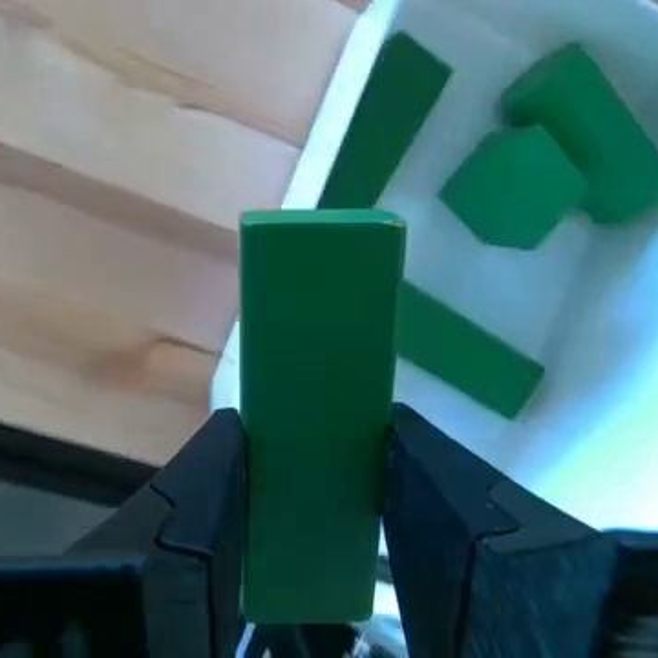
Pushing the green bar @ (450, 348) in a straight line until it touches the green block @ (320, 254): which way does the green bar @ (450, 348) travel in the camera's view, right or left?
left

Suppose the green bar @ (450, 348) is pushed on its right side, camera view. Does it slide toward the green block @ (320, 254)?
yes

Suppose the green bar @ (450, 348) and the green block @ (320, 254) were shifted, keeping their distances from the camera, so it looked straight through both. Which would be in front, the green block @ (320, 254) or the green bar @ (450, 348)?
the green block

